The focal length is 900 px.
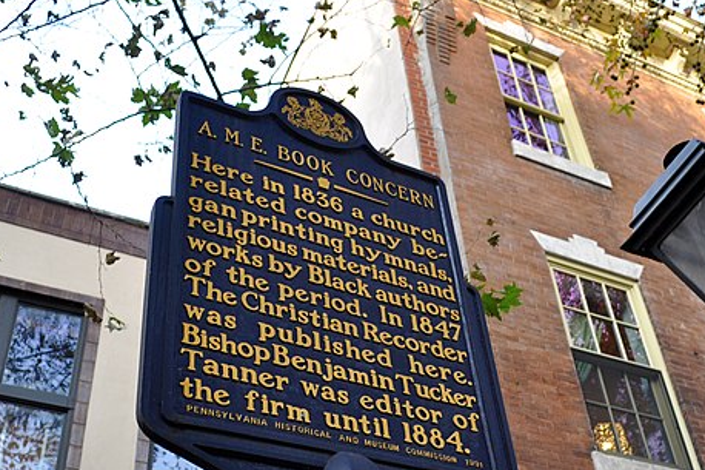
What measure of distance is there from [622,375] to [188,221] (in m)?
6.57

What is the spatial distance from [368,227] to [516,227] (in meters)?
5.70

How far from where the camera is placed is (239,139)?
4105 millimetres

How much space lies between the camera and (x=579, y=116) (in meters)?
12.0

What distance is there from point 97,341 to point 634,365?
18.1 ft

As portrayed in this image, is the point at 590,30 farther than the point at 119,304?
Yes

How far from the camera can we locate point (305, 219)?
155 inches

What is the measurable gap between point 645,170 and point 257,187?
356 inches

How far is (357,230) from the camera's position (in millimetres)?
4094

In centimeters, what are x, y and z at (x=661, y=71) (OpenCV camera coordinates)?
(476, -252, 1381)

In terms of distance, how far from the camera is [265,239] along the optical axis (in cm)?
372

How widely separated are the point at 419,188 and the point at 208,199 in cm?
127

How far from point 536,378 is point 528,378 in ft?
0.32

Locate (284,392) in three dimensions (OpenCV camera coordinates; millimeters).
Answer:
(-244, 561, 3190)

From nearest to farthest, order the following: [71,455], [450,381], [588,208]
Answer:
[450,381]
[71,455]
[588,208]

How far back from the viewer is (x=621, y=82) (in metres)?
13.2

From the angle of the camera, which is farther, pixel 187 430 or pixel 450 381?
pixel 450 381

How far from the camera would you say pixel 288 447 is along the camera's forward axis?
298cm

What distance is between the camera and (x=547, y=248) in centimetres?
959

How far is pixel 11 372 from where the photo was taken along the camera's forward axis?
8.60m

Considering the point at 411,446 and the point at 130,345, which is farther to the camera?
the point at 130,345

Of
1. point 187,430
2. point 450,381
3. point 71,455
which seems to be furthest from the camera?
point 71,455

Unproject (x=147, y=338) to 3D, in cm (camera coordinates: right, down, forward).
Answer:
(-71, 36, 310)
